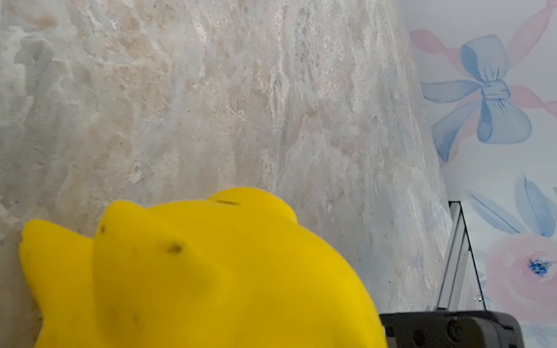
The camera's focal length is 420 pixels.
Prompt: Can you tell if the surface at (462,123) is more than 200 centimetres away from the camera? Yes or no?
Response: No

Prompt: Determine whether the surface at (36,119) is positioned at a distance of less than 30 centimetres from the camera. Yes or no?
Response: Yes

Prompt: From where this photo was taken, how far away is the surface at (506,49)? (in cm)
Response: 57.9 centimetres

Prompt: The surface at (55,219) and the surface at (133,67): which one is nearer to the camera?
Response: The surface at (55,219)

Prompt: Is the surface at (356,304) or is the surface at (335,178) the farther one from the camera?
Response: The surface at (335,178)

